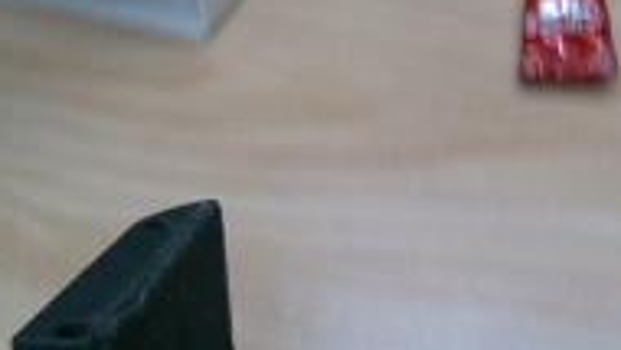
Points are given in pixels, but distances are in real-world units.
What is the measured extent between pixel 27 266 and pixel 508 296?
4.58 inches

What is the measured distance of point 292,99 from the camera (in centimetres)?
21.0

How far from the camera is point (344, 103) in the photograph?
0.673 ft

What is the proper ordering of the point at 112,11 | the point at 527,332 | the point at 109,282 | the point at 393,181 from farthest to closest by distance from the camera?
the point at 112,11
the point at 393,181
the point at 527,332
the point at 109,282

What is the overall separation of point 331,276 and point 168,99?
0.271 ft

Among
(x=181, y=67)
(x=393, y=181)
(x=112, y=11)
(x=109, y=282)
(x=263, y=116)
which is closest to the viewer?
(x=109, y=282)

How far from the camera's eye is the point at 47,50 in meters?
0.243

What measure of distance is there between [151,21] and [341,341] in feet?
0.442

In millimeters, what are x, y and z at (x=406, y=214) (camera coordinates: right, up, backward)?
(24, -10, -175)

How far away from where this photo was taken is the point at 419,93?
20.3 cm

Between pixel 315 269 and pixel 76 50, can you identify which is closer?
pixel 315 269

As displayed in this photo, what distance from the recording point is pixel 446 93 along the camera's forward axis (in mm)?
202

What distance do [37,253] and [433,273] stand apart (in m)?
0.098

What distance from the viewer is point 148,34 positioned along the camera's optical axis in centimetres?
24.1

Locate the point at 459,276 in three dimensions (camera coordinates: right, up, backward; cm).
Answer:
(3.5, -2.3, -16.0)

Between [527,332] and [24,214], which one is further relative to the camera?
[24,214]

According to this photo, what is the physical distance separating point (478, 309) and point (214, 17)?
0.131 meters

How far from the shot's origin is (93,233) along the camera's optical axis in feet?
0.614

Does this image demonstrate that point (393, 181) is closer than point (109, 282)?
No

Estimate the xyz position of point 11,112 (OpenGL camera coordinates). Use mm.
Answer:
(-86, 18, -224)

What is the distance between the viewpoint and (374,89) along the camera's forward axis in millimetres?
207

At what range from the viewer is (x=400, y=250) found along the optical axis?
0.550 feet

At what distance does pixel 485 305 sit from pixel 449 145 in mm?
50
